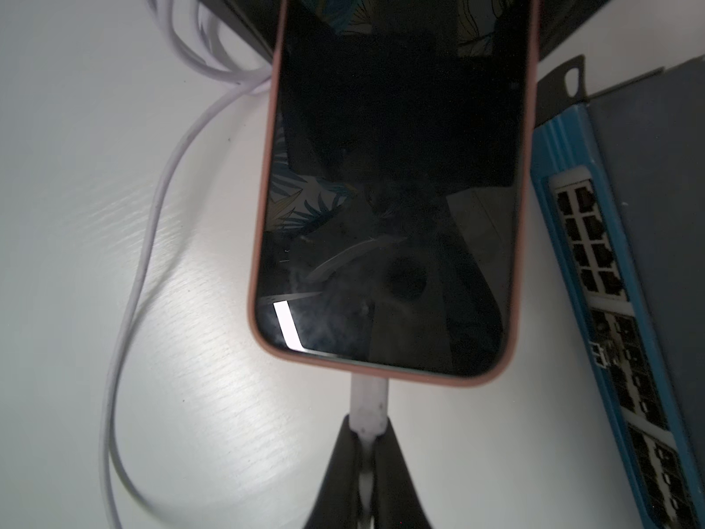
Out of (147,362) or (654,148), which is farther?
(147,362)

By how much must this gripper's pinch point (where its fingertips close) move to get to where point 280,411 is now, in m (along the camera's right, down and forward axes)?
(-0.046, 0.029, 0.077)

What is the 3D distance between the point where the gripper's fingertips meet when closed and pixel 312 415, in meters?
0.089

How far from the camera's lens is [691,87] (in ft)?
0.426

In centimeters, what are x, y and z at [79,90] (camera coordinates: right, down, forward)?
(-14.7, -8.8, 16.5)

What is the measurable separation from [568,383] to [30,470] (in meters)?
0.310

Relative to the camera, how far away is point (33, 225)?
6.56 inches

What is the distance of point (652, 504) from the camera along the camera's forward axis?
0.169 m

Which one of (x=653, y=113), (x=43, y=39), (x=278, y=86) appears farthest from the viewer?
(x=43, y=39)

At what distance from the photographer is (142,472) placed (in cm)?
17.2

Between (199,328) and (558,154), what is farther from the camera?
(199,328)

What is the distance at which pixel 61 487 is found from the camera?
6.74 inches

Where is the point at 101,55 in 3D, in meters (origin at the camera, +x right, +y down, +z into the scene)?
(-0.135, -0.105, 0.165)

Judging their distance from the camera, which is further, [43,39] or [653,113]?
[43,39]

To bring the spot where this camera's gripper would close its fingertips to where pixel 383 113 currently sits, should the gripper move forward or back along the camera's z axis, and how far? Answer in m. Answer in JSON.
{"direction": "back", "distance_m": 0.021}

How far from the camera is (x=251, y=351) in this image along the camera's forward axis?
0.172m

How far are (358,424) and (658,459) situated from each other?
0.191 meters

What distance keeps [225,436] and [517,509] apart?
0.588 feet

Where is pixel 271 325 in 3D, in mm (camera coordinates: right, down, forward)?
(-20, 14, 76)

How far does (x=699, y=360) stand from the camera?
5.27 inches

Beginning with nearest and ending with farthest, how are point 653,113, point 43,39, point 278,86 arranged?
point 278,86
point 653,113
point 43,39

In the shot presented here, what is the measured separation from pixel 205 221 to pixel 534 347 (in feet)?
0.671

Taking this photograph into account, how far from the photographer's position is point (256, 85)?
0.547ft

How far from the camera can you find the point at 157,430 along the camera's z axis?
172 millimetres

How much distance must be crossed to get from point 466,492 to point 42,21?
1.120 ft

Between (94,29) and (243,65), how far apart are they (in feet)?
0.262

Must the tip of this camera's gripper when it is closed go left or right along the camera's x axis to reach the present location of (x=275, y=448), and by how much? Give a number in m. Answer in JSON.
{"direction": "left", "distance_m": 0.049}
